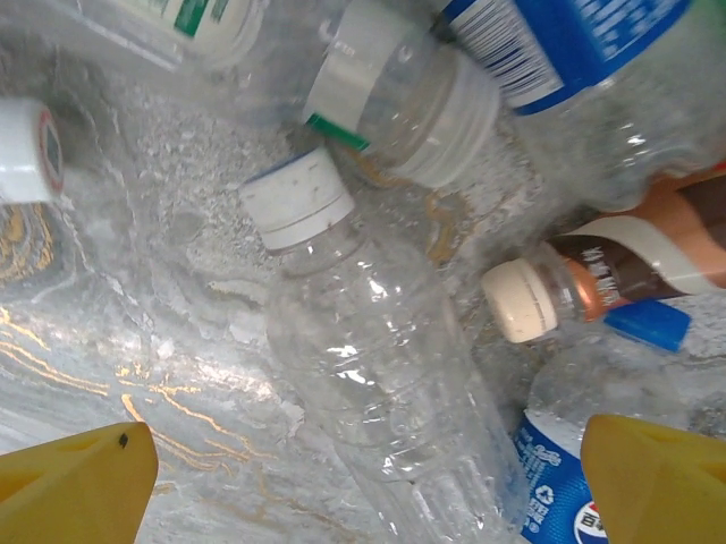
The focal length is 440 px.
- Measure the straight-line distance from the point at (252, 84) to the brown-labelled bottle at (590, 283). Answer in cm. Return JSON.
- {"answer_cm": 13.6}
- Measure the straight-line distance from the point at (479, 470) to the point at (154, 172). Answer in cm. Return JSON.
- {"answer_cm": 15.5}
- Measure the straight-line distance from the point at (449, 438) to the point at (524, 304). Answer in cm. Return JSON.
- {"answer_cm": 5.9}
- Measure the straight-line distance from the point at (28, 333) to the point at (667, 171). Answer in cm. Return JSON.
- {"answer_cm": 23.1}
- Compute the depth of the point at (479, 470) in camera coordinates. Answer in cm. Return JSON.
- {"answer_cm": 15.3}
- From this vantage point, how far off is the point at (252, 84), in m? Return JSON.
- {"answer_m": 0.111}
